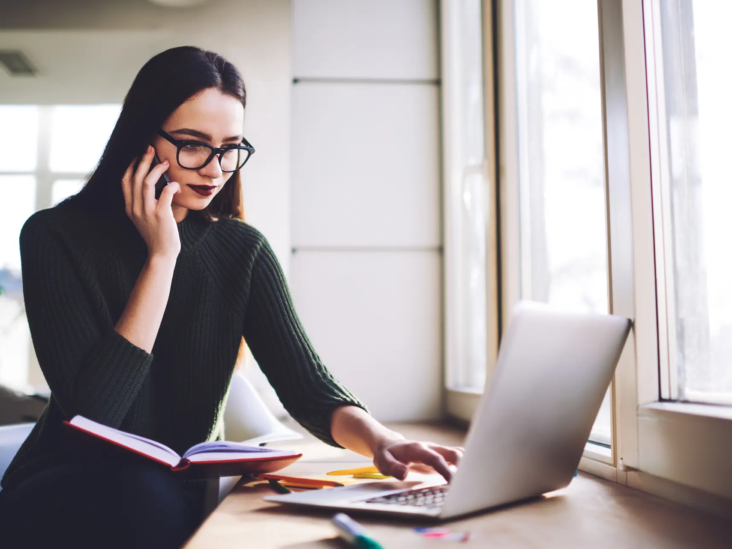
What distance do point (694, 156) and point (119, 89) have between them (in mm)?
2106

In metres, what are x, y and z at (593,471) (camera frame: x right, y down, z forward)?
(0.39, 0.34, 1.07)

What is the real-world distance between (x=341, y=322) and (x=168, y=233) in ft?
4.09

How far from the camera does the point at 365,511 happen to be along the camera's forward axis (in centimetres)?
64

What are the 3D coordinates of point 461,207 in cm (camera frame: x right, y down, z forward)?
(34, -24, 218)

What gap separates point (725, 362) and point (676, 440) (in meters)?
0.13

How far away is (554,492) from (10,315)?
7.15ft

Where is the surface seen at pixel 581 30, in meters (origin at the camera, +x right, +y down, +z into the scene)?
(0.45, -0.50, 1.29)

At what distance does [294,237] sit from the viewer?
229cm

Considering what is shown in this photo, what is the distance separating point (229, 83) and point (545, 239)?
81 centimetres

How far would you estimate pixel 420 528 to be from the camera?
60cm

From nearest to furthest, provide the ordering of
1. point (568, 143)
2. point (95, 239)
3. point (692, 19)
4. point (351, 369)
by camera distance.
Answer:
point (692, 19) < point (95, 239) < point (568, 143) < point (351, 369)

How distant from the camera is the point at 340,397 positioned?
1035 mm

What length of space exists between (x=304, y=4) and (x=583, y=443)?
210 centimetres

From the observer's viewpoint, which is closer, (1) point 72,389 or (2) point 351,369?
(1) point 72,389

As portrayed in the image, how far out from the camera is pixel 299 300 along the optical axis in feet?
7.45

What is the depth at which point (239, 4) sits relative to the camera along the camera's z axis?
2.39 m

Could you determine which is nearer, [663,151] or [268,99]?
[663,151]

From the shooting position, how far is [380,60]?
2381 millimetres

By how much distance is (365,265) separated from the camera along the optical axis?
2.29 meters

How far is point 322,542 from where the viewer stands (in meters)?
0.57

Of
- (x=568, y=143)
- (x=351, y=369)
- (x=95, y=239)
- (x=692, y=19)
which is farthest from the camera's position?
(x=351, y=369)
